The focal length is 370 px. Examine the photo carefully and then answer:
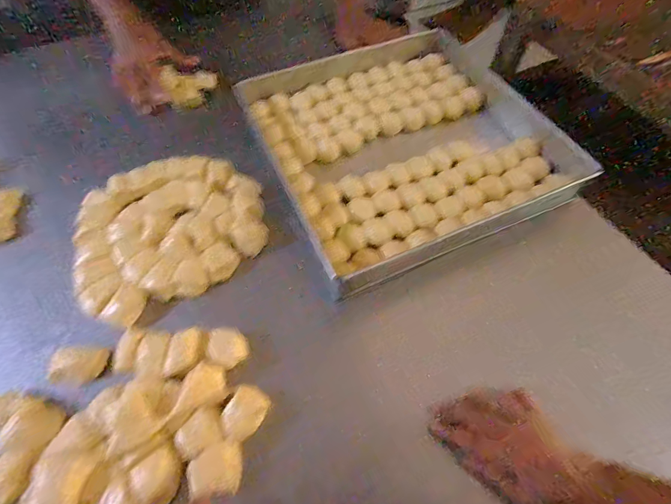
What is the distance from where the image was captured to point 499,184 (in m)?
0.569

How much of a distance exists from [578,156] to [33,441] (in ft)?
2.496

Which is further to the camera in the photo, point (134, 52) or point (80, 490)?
point (134, 52)

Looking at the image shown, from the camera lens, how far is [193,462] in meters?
0.369

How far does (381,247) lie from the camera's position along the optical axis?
1.670ft

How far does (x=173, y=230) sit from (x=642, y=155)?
0.596 m

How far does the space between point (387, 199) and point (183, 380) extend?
1.158 ft

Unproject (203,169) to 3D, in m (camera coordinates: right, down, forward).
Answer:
(-0.203, -0.128, 0.577)

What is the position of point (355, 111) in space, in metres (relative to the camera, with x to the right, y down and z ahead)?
(0.035, -0.246, 0.647)

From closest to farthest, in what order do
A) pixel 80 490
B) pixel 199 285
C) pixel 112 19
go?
1. pixel 80 490
2. pixel 199 285
3. pixel 112 19

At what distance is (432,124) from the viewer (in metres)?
0.642

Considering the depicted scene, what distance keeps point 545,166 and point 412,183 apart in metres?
0.209

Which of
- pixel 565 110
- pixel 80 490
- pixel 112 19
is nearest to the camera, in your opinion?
pixel 80 490

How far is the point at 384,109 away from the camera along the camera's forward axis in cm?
64.9

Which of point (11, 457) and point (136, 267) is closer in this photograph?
point (11, 457)

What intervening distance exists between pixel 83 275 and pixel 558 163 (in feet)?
2.308

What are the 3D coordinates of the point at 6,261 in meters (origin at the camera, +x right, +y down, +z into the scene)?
(-0.496, 0.013, 0.570)

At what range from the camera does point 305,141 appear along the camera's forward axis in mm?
606

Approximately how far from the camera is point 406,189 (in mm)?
558

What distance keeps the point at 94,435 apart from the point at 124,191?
0.332 metres

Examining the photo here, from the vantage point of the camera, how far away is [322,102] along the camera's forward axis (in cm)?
66.3

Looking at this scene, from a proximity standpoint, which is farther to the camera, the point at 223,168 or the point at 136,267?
the point at 223,168

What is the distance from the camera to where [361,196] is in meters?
0.550
